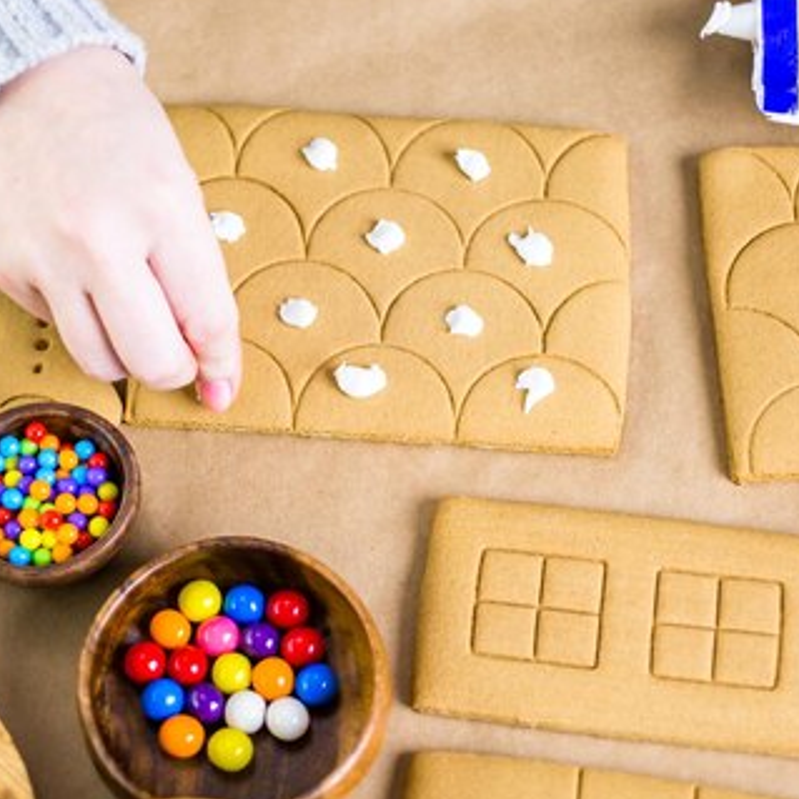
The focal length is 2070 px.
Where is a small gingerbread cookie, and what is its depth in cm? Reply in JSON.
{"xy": [18, 366], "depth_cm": 67.1}
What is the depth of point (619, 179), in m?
0.699
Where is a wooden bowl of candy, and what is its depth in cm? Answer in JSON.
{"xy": [236, 680], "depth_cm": 62.2}
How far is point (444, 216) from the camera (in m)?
0.694
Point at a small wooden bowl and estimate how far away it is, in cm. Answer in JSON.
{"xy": [274, 760], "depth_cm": 62.0}
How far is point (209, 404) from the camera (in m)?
0.660
